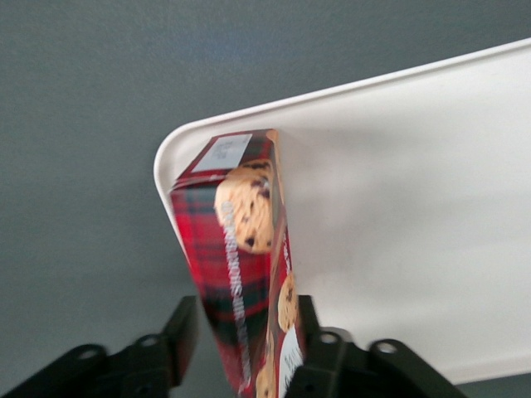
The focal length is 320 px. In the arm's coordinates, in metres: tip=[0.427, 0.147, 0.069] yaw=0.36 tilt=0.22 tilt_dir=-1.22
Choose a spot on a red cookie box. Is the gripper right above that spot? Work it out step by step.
Red cookie box: pixel (241, 249)
Going straight down, the gripper lands at: (243, 306)
Error right in the picture: about 0.004 m
Error up in the picture: about 0.055 m
Picture right, in the arm's axes = (cos(yaw), sin(yaw)) = (cos(0.36), sin(0.36)) = (0.936, 0.352)
Picture up, in the arm's axes = (-sin(yaw), cos(yaw)) = (-0.352, 0.936)
Move = error right * picture right + error up * picture up = 0.004 * (0.936, 0.352) + 0.055 * (-0.352, 0.936) = (-0.016, 0.053) m
New position = tip + move = (0.427, 0.147) + (-0.016, 0.053) = (0.411, 0.200) m
Distance to move = sqrt((-0.016)^2 + 0.053^2) = 0.055 m
Lined up (within 0.02 m)? 0.055 >= 0.02, so no
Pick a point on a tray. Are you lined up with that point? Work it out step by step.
Tray: pixel (398, 207)
Going straight down, the gripper lands at: (243, 306)
Error right in the picture: about 0.097 m
Error up in the picture: about 0.028 m
Picture right, in the arm's axes = (cos(yaw), sin(yaw)) = (cos(0.36), sin(0.36)) = (0.936, 0.352)
Picture up, in the arm's axes = (-sin(yaw), cos(yaw)) = (-0.352, 0.936)
Move = error right * picture right + error up * picture up = 0.097 * (0.936, 0.352) + 0.028 * (-0.352, 0.936) = (0.081, 0.060) m
New position = tip + move = (0.427, 0.147) + (0.081, 0.060) = (0.508, 0.207) m
Distance to move = sqrt(0.081^2 + 0.060^2) = 0.101 m
Lined up (within 0.02 m)? 0.101 >= 0.02, so no
